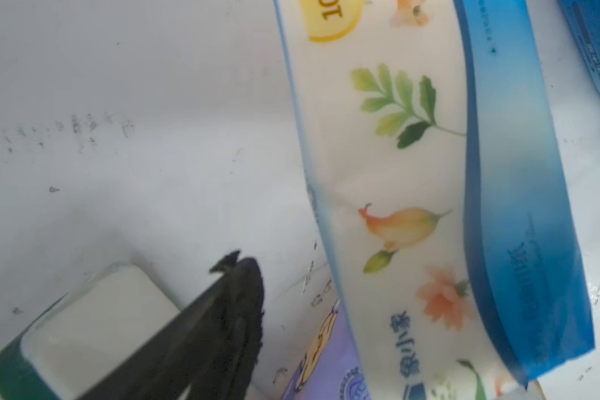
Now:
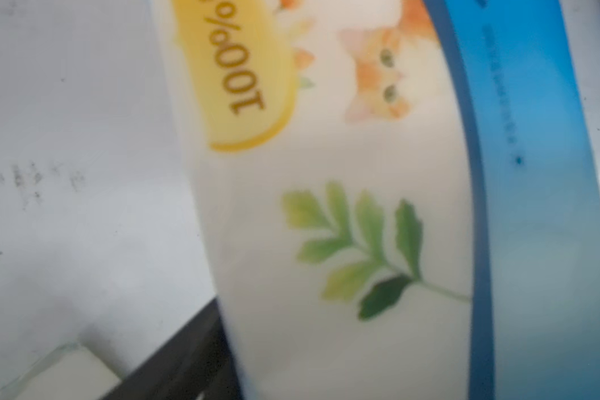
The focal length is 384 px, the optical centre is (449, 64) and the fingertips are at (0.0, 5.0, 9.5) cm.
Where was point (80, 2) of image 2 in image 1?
out of view
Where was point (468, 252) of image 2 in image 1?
[463, 106]
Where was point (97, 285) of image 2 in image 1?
[142, 216]
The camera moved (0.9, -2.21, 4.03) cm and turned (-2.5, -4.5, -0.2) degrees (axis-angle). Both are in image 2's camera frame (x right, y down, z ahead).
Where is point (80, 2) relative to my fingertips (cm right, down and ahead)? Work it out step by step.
Match in image 1: out of view, so can't triangulate
Estimated depth ≈ 14.3 cm
Right of the camera = (x - centre x) · depth / focal length = (80 - 449) · 14.3 / 384 = -13.7 cm
Down from the camera = (y - centre y) · depth / focal length = (2 - 64) · 14.3 / 384 = -2.3 cm
From the fingertips = (right, down, depth) - fingertips = (-13.7, -2.3, 14.3) - (0.0, 5.0, 9.5) = (-13.7, -7.3, 4.8) cm
Between the fingers? no
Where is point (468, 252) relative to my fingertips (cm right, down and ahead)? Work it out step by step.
Match in image 1: (463, 106)
Lens distortion: small
With the camera's turn undone = (463, 106) rotated by (2.5, 4.5, 0.2) degrees = (493, 89)
Shift in y = 89 - 252 = -163 px
Pixels from centre = 89 - 64 = 25 px
Depth = (focal length · move down - pixels from centre · move ahead) / shift = (384 · (-2.21) - 25 · 4.03) / (-163) = (-848.64 - 100.75) / (-163) = -949.39 / (-163) = 5.8 cm
Right of the camera ≈ 0.3 cm
Down from the camera ≈ 2.7 cm
From the fingertips = (right, down, depth) - fingertips = (0.3, 2.7, 5.8) - (0.0, 5.0, 9.5) = (0.3, -2.3, -3.7) cm
Between the fingers? no
